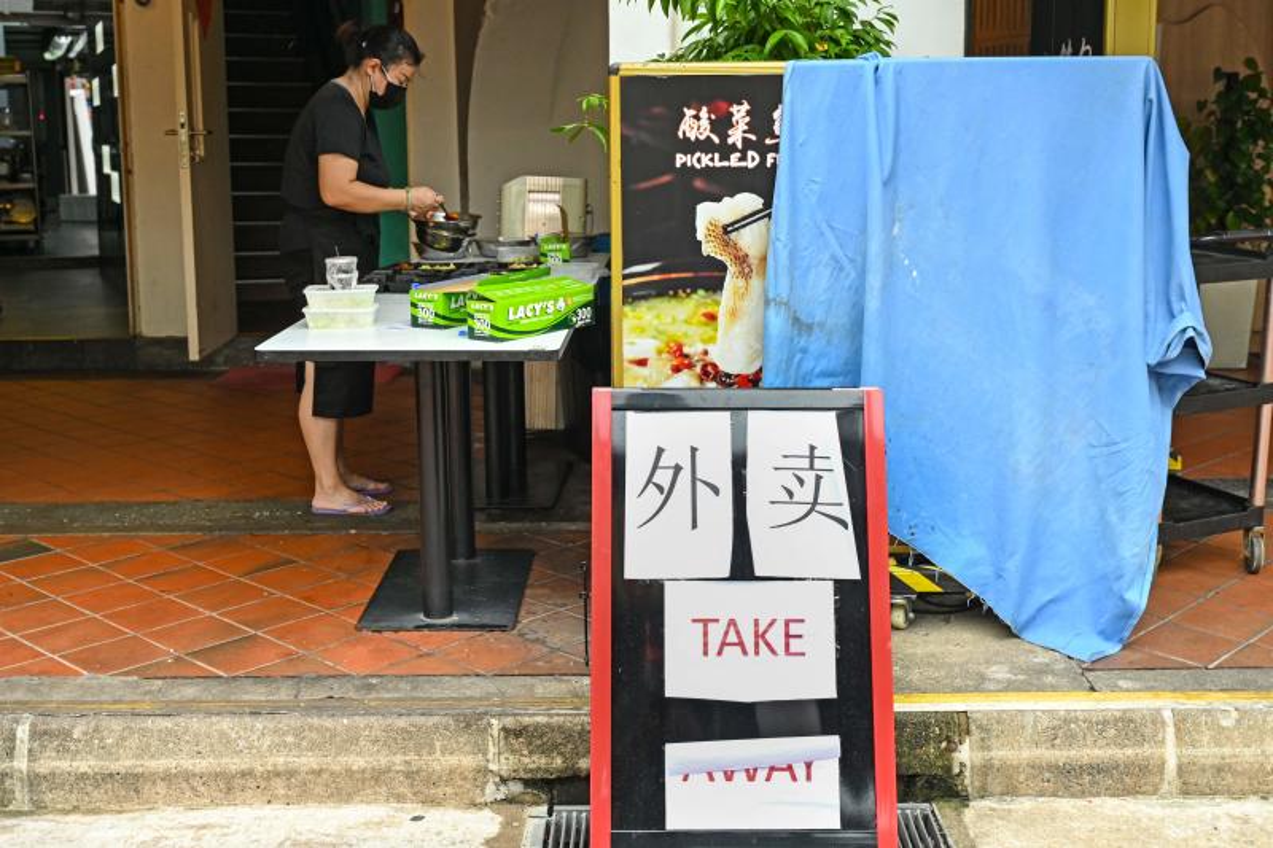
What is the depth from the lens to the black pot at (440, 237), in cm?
616.4
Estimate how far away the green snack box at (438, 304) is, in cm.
491.0
